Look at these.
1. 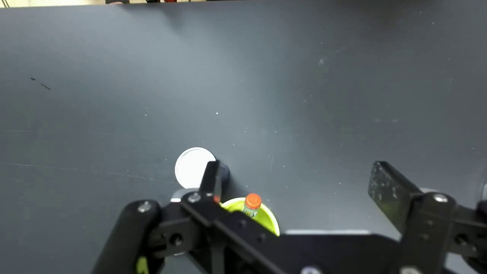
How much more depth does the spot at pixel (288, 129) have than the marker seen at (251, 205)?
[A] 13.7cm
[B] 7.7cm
A
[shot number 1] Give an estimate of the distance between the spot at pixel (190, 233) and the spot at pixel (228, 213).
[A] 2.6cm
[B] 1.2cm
A
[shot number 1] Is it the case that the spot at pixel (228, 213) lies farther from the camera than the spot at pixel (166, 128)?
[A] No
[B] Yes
A
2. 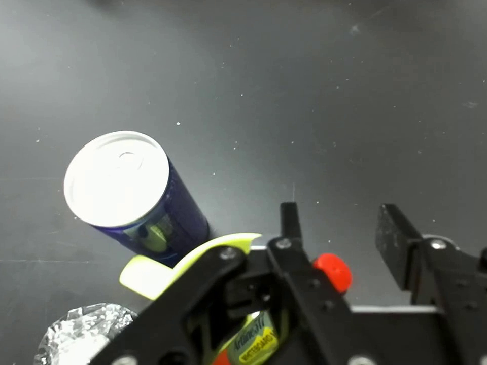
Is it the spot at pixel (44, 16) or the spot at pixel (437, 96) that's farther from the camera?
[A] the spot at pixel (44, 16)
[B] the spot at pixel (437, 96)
A
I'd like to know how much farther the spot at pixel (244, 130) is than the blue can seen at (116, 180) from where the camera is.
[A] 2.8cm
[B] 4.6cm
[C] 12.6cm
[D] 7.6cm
C
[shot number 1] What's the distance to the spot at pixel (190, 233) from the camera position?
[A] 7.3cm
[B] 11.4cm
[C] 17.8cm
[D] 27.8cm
B
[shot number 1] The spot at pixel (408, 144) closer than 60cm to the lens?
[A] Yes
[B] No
A
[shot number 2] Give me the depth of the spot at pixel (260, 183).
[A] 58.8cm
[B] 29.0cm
B
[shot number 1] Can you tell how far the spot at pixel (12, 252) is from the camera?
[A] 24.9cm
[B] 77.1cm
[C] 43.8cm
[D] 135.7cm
C
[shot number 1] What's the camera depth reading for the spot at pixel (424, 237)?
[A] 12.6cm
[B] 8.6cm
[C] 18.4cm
B
